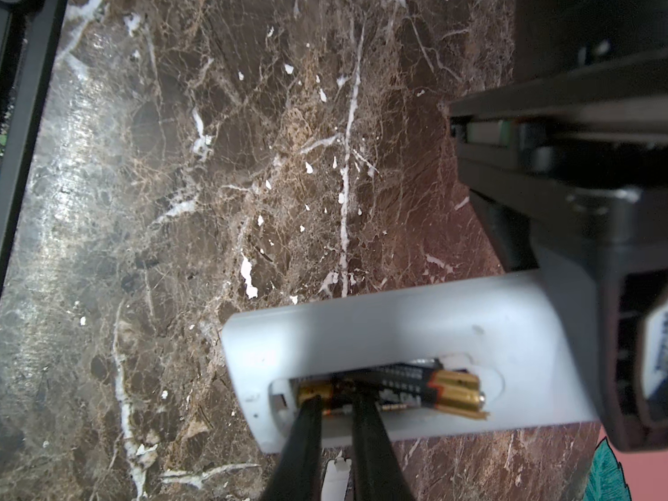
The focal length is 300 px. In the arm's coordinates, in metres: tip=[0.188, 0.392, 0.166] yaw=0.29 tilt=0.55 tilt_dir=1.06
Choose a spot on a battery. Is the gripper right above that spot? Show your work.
Battery: pixel (421, 383)
Spot straight below the gripper: (331, 414)
Gap right in the picture ≈ 0.021 m
Gap up in the picture ≈ 0.014 m
Picture right, in the arm's axes = (cos(yaw), sin(yaw)) = (cos(0.29), sin(0.29)) = (0.958, 0.286)
Picture up, in the arm's axes = (-sin(yaw), cos(yaw)) = (-0.286, 0.958)
Move = gap right · picture right + gap up · picture up = 0.021 · (0.958, 0.286) + 0.014 · (-0.286, 0.958) = (0.016, 0.019) m
New position = tip + move = (0.188, 0.392) + (0.016, 0.019) = (0.204, 0.411) m
Length of the move = √(0.016² + 0.019²) = 0.025 m
Lined up (within 0.02 m)? 0.025 ≥ 0.02, so no
